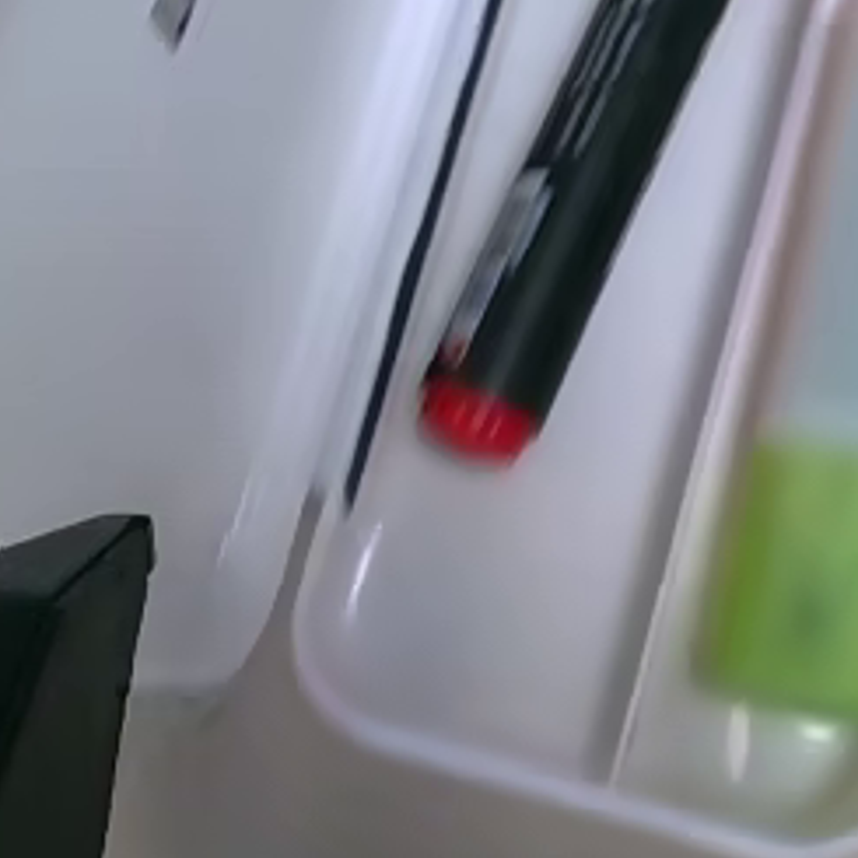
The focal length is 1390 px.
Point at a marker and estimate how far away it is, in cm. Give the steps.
Pixel: (541, 267)
Opposite edges: (575, 56), (677, 101)
Span in pixels = sqrt((677 - 575)^2 + (101 - 56)^2) = 111 px
True span: about 1.6 cm
Distance from the camera = focal length * true span / span in pixels = 1390 * 1.6 / 111 = 20.0 cm
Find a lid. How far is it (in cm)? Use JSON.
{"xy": [75, 257], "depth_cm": 15.5}
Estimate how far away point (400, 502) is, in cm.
19.9
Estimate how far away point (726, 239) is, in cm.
20.2
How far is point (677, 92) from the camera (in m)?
0.20
